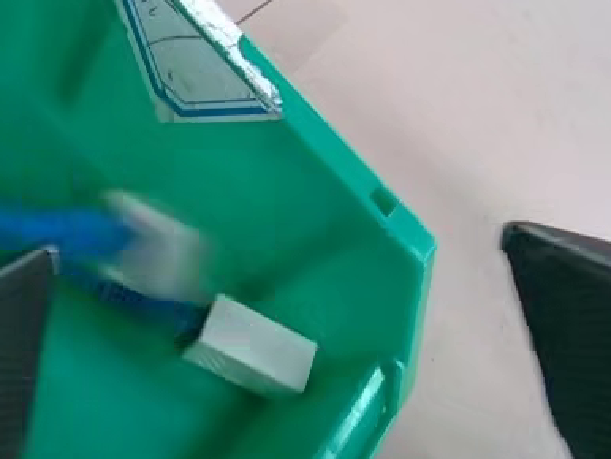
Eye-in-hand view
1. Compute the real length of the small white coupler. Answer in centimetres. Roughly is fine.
Somewhere around 4 cm.
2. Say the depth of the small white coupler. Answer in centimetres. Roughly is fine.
The depth is 19 cm.
